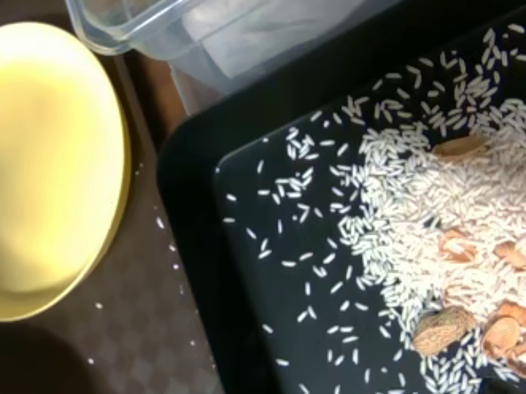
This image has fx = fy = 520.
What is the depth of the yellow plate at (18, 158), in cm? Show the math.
Physical size ≈ 18.1 cm
Edge pixels: (17, 24), (17, 318)
Apparent size = 318 - 24 = 294 px
Depth = focal length × physical size / apparent size = 520 × 18.1 / 294 = 32.0 cm
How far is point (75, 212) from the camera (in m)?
0.308
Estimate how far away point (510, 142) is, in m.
0.210
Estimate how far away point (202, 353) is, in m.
0.270
